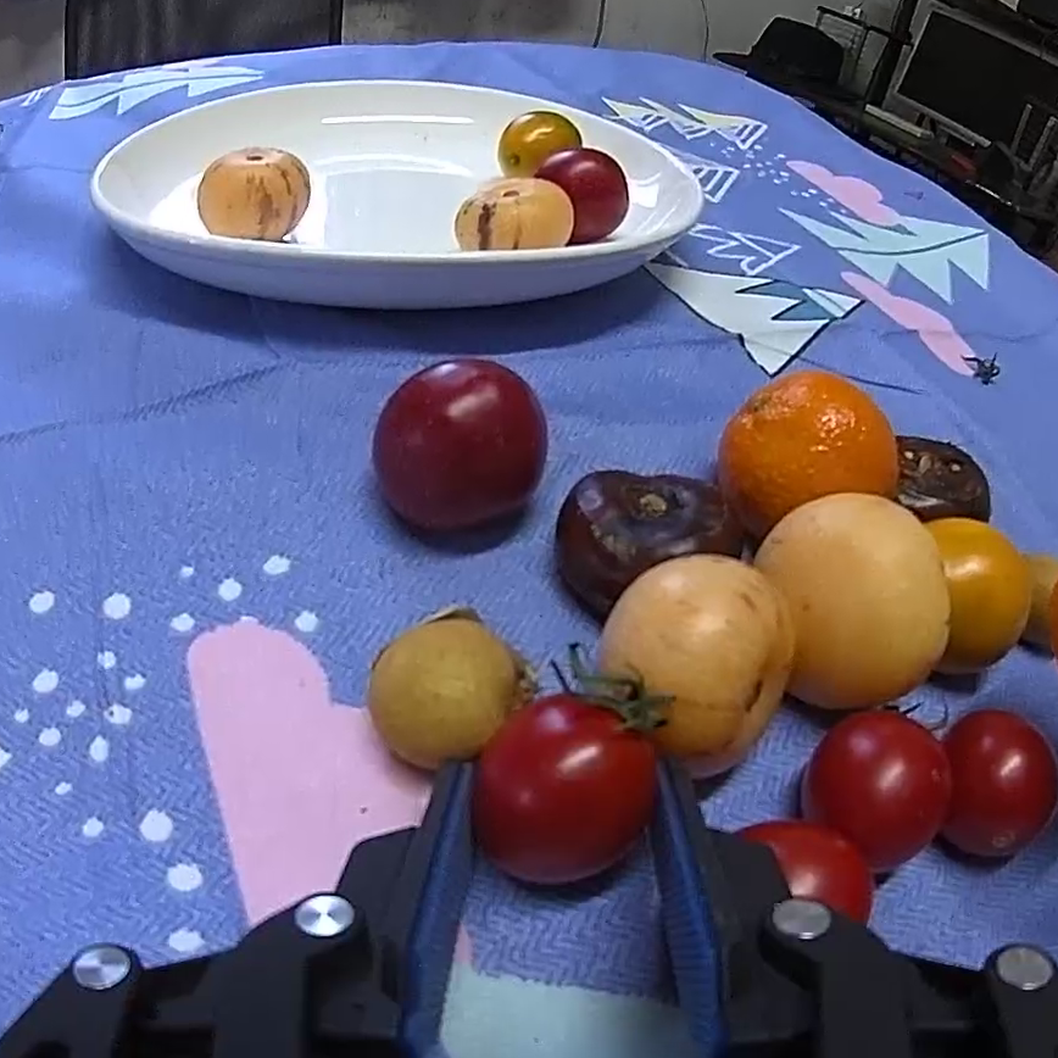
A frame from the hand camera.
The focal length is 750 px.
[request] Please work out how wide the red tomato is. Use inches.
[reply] 1.1
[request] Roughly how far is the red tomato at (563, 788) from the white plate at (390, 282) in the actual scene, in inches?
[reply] 6.1
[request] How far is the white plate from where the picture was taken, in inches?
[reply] 7.8
